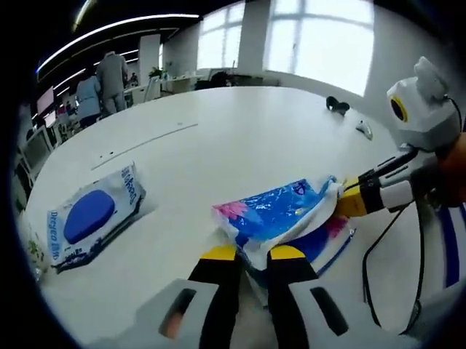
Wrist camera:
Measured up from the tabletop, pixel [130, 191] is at 1.6cm.
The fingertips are 2.5cm off the tabletop.
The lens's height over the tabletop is 14.4cm.
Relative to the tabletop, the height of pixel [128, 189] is 1.6cm.
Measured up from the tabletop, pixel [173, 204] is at 0.0cm.
